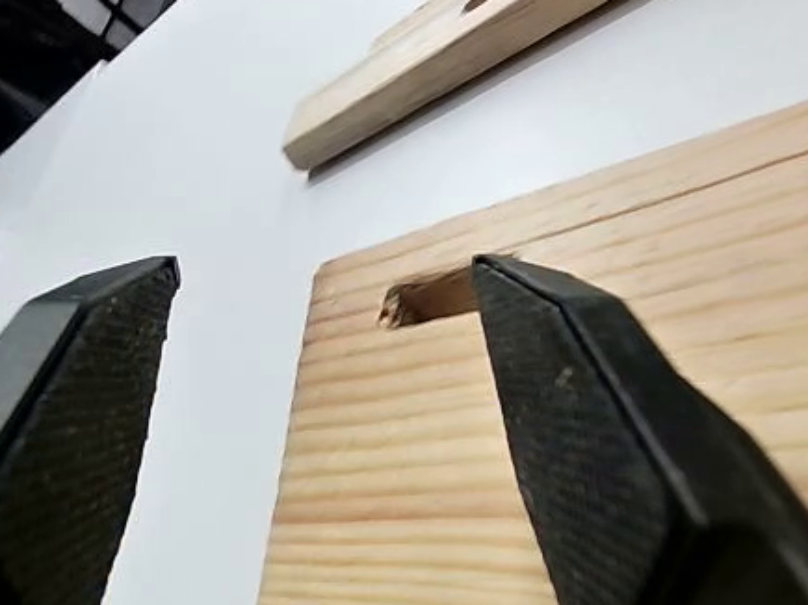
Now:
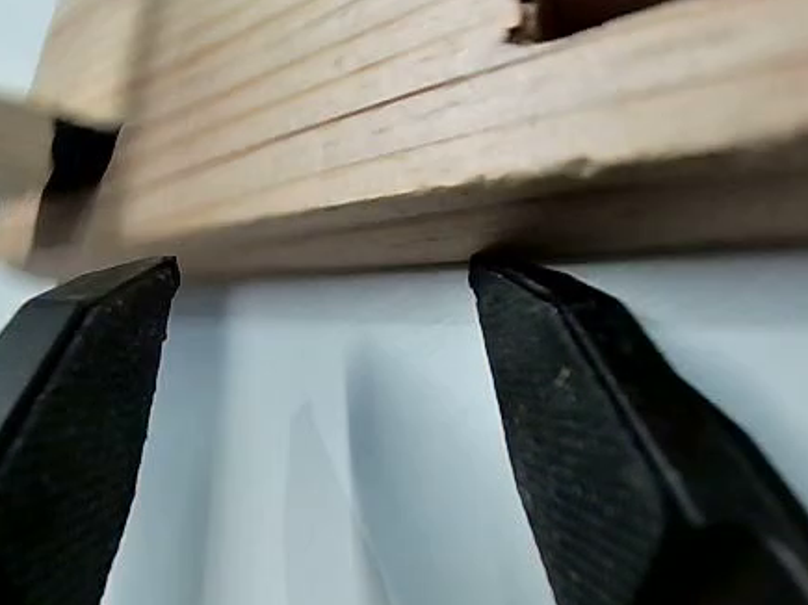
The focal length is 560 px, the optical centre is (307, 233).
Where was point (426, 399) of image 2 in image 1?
out of view
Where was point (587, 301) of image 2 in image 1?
on the gripper
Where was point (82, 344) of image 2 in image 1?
on the gripper
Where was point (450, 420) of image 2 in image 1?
out of view
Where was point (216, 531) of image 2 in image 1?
out of view
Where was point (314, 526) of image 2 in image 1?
out of view
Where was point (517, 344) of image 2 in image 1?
on the gripper
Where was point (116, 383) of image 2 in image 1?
on the gripper
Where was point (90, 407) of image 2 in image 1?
on the gripper
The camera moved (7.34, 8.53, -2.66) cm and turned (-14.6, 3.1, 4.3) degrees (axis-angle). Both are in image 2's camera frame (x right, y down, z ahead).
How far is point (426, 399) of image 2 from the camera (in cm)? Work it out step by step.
Same point in image 1: out of view, so can't triangulate
Depth ≈ 9.4 cm
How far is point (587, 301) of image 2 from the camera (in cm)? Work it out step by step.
Same point in image 1: it moves with the camera, so can't triangulate
Depth ≈ 7.0 cm
